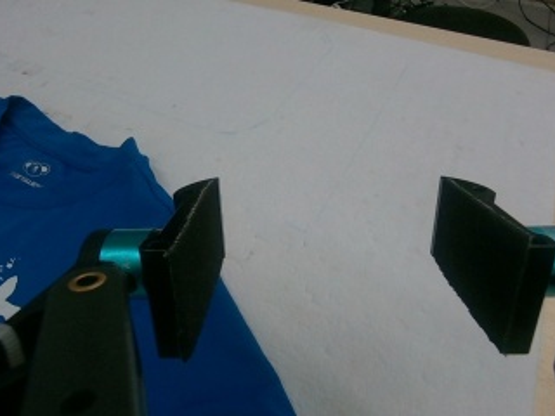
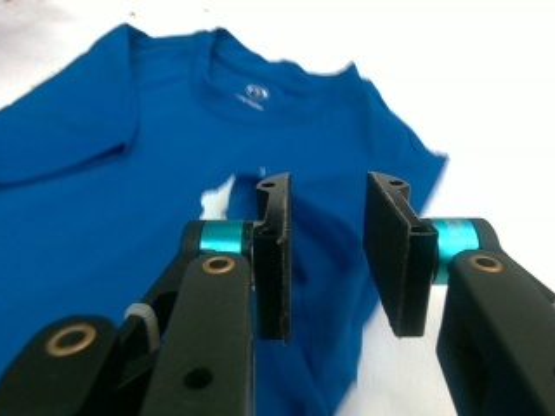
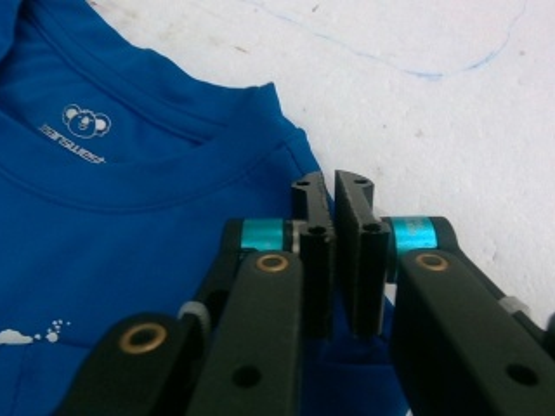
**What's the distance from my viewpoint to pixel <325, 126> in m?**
0.135 m.

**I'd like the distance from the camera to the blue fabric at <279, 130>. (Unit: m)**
0.112 m.

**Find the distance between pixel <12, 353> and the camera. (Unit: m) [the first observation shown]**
0.065 m.

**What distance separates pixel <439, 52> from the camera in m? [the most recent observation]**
0.148 m.

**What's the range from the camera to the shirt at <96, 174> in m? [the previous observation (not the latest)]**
0.240 m.

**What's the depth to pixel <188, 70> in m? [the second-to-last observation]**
0.291 m.

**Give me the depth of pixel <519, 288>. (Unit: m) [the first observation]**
0.070 m.

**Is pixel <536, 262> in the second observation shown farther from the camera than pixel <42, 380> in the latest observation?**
Yes.

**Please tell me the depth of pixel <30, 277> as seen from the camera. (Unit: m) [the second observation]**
0.202 m.

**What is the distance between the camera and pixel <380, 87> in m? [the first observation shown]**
0.303 m.

